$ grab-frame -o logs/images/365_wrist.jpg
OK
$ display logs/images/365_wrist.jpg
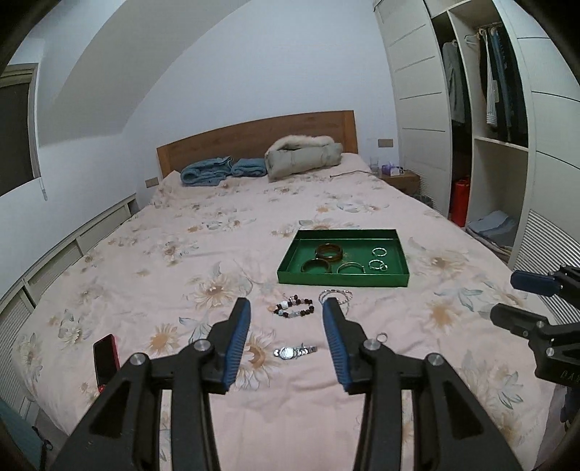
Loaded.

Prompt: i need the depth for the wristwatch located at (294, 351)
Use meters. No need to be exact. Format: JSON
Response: {"estimate_m": 0.3}

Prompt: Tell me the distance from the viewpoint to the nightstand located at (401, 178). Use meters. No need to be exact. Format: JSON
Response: {"estimate_m": 1.6}

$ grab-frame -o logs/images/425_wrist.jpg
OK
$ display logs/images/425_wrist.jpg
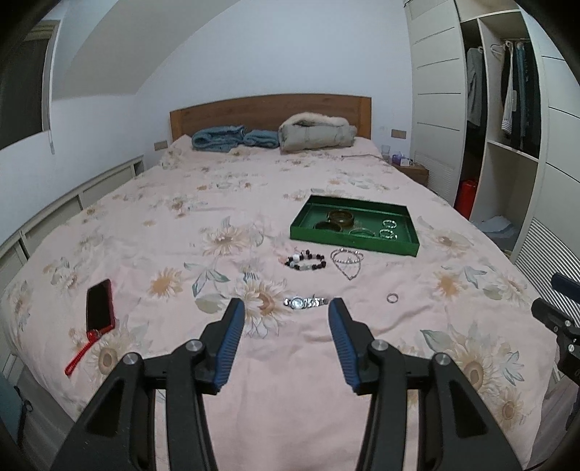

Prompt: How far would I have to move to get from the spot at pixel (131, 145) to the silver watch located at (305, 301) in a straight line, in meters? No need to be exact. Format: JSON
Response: {"estimate_m": 2.4}

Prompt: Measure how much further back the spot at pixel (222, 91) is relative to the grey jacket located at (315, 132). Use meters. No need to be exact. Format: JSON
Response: {"estimate_m": 0.2}

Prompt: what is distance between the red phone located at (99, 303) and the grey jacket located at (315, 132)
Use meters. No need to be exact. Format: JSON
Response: {"estimate_m": 1.5}

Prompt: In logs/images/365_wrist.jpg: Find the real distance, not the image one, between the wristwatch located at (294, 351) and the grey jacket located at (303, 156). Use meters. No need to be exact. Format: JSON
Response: {"estimate_m": 1.3}

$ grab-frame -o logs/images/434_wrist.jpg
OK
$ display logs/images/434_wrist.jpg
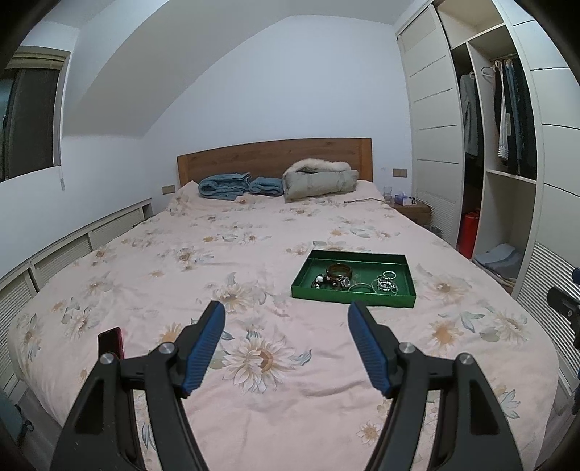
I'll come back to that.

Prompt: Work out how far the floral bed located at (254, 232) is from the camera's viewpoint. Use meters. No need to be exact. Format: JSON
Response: {"estimate_m": 1.0}

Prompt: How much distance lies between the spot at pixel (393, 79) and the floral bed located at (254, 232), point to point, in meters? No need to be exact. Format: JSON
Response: {"estimate_m": 2.1}

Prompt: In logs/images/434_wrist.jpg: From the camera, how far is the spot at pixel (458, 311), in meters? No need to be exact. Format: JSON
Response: {"estimate_m": 0.4}

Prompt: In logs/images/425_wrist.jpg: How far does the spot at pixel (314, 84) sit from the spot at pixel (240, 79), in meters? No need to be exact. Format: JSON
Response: {"estimate_m": 0.7}

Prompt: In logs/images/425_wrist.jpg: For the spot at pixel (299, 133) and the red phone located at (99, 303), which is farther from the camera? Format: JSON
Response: {"estimate": "spot at pixel (299, 133)"}

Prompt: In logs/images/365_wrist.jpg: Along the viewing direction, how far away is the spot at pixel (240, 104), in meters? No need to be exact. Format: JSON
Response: {"estimate_m": 1.7}

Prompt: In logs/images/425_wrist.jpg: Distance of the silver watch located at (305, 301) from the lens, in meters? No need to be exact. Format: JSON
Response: {"estimate_m": 0.4}

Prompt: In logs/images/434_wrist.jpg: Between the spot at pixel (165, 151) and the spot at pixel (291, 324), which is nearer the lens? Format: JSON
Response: {"estimate": "spot at pixel (291, 324)"}

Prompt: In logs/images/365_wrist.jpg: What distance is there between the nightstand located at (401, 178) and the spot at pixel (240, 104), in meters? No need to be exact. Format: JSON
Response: {"estimate_m": 1.5}

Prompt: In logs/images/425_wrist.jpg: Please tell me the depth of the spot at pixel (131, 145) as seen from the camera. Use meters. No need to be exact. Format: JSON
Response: {"estimate_m": 1.7}

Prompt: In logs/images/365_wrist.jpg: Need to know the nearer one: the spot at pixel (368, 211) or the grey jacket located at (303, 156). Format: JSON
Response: {"estimate": "spot at pixel (368, 211)"}

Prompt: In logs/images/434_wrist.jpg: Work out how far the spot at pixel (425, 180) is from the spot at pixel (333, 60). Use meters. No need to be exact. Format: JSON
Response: {"estimate_m": 1.5}

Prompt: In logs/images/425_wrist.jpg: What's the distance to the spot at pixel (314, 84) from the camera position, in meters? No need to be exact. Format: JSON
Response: {"estimate_m": 1.6}

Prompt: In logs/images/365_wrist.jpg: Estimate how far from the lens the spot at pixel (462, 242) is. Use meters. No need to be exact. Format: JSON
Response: {"estimate_m": 0.5}

